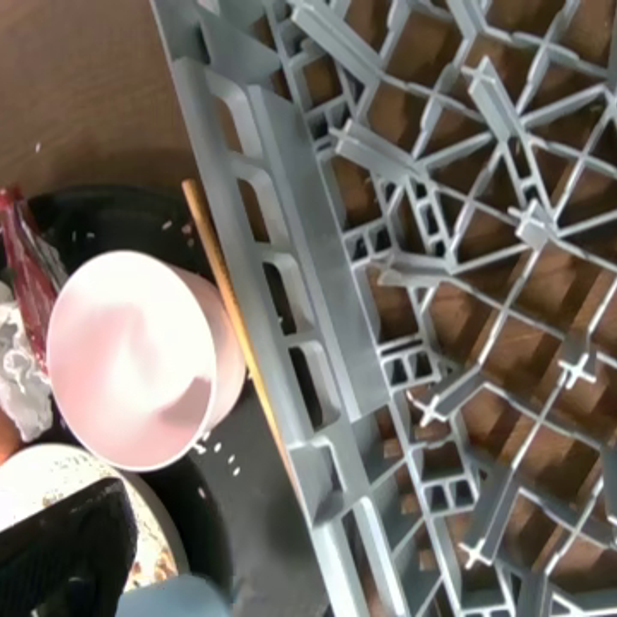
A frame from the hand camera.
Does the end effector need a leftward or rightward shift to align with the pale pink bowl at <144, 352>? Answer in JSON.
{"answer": "left"}

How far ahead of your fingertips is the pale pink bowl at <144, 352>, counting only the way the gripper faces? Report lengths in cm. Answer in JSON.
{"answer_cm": 23.3}

